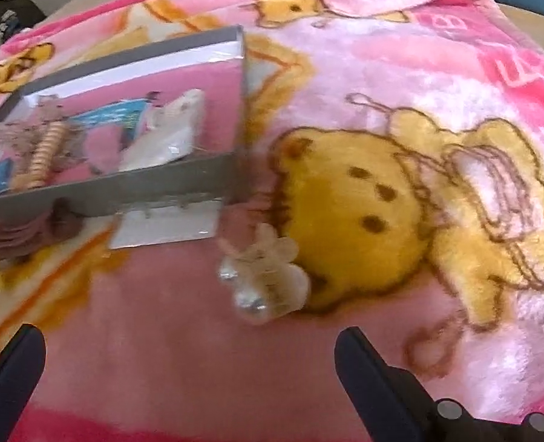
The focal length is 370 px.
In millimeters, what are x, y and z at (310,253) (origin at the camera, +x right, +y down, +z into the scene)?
(21, 17, 197)

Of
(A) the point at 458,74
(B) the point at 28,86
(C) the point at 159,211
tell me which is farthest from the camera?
(B) the point at 28,86

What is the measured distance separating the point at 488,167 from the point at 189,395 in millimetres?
221

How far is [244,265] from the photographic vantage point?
173 millimetres

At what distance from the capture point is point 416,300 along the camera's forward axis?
16.5 cm

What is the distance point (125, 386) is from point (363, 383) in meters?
0.118

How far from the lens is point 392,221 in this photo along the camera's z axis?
0.201 meters

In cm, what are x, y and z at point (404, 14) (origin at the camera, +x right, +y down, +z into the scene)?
(18.9, -26.6, 41.5)

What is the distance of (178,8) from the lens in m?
0.512

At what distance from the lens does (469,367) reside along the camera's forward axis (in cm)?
14.3

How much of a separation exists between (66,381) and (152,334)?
0.055 m

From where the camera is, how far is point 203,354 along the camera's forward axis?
0.540 ft

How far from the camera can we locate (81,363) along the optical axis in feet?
0.543

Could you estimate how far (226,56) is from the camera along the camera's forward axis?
14.95 inches

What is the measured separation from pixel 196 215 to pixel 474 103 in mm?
248

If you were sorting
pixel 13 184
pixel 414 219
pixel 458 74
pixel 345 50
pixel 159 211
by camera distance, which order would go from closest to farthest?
1. pixel 414 219
2. pixel 159 211
3. pixel 13 184
4. pixel 458 74
5. pixel 345 50

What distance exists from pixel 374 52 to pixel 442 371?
0.297 metres

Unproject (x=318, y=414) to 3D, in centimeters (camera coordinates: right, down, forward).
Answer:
(2.3, 8.0, 14.0)

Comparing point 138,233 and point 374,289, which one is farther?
point 138,233

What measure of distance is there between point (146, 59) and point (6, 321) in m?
0.318

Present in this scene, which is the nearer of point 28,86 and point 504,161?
point 504,161

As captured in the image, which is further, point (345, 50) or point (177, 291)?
point (345, 50)

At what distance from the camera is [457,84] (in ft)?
0.946
